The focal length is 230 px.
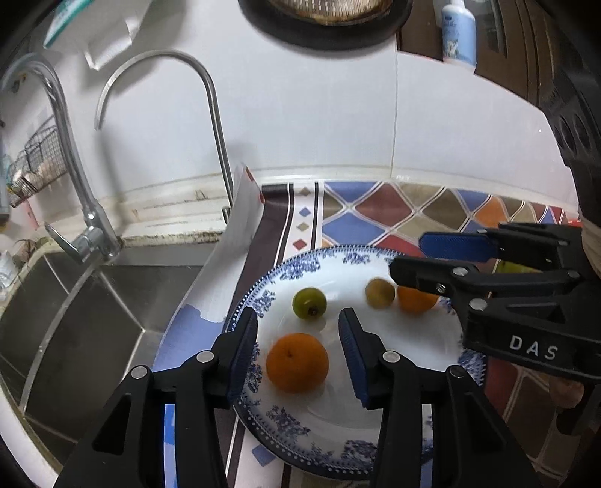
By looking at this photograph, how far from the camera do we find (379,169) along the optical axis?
32.0 centimetres

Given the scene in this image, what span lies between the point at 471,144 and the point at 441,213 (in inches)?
5.40

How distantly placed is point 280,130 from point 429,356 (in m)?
0.321

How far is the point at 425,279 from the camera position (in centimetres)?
10.4

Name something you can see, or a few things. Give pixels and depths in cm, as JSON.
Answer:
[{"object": "plate", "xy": [351, 418], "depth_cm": 12.2}, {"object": "big orange", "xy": [298, 362], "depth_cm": 12.6}]

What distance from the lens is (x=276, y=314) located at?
191mm

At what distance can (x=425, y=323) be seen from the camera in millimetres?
172

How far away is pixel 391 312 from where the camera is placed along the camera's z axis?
18.8 centimetres

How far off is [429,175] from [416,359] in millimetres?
292

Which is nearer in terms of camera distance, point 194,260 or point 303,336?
point 303,336

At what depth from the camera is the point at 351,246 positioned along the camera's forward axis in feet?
0.813

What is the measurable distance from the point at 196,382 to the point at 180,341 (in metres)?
0.139

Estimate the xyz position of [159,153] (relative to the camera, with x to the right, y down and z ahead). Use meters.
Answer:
(-0.231, -0.171, 0.308)

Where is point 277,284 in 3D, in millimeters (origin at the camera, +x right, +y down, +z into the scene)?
(-18, 28, 214)

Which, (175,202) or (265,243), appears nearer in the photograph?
(265,243)

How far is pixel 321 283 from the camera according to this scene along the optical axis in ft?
0.719

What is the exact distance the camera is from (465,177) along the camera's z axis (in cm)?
30.7
